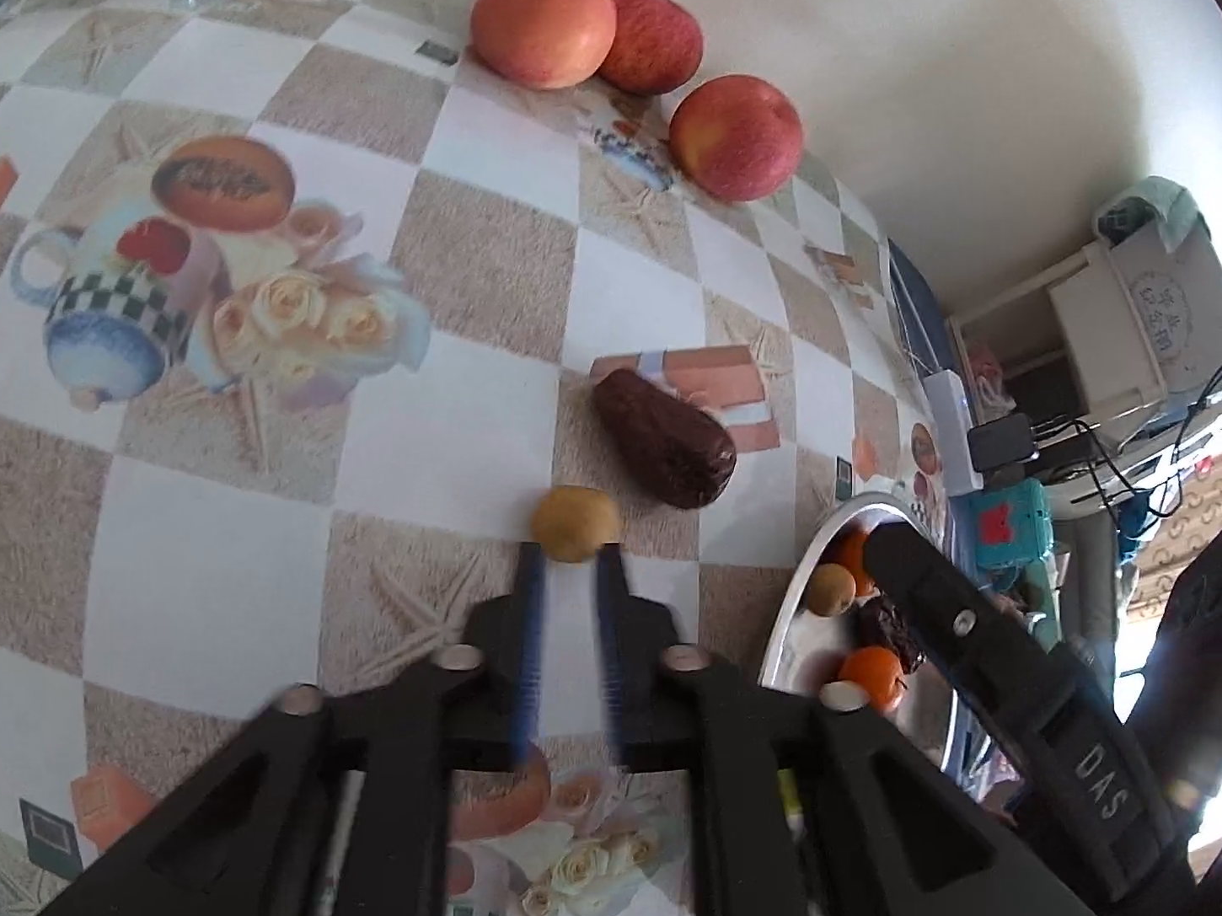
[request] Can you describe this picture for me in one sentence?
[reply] A black gripper reaches over a checkered, printed tablecloth with fruit on it, next to a pale dish holding more pieces and a cluttered area in the background.
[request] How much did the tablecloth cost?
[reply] Can't tell from the photo.
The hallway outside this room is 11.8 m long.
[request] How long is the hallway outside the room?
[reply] The hallway is 11.8 m long.
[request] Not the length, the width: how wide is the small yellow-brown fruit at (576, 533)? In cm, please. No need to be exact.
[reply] ~3 cm
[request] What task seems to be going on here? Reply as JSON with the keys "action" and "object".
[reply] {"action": "picking up", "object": "small yellow-brown round item"}
